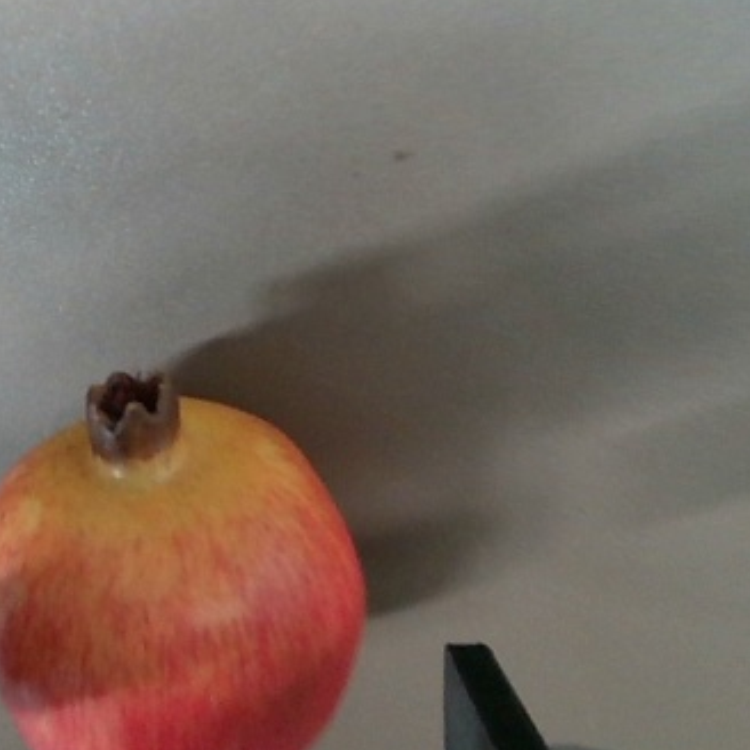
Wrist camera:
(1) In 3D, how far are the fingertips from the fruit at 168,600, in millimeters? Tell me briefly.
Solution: The distance separating the fruit at 168,600 from the fingertips is 29 mm.
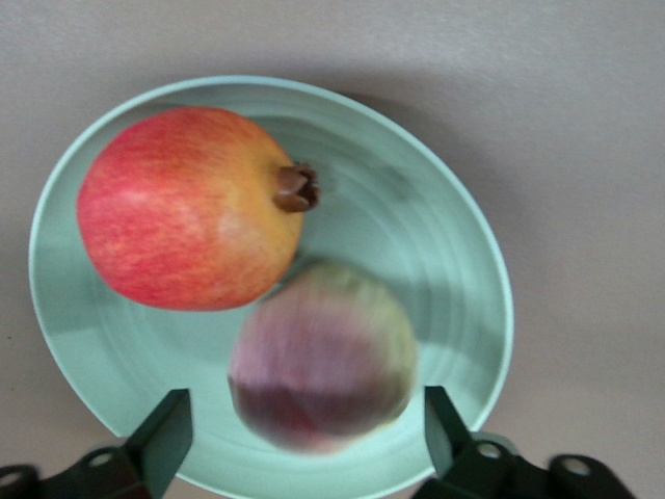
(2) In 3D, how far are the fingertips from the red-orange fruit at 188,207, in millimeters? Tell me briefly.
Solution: The distance separating the red-orange fruit at 188,207 from the fingertips is 90 mm.
